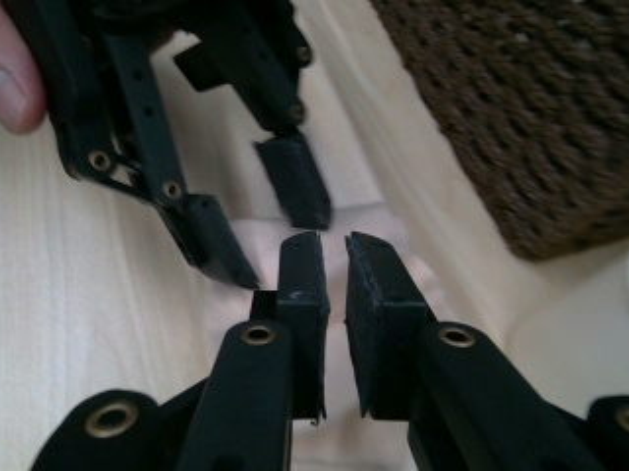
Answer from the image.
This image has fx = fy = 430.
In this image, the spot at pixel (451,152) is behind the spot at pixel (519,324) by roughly 46 millimetres.
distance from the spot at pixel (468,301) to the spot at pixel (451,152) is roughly 86 millimetres
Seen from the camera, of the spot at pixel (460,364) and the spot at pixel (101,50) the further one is the spot at pixel (101,50).
